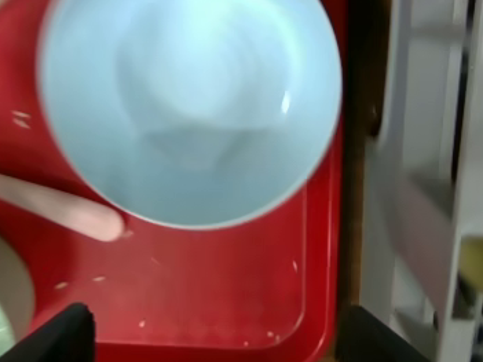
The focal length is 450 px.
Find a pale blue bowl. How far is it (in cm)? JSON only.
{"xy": [189, 73], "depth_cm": 21.7}
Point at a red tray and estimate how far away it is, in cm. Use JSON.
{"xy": [193, 307], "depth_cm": 26.4}
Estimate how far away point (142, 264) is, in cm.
25.8
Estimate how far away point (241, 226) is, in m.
0.24
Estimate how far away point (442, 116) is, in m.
0.15
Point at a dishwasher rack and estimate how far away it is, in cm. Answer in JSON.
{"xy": [439, 121], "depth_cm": 15.4}
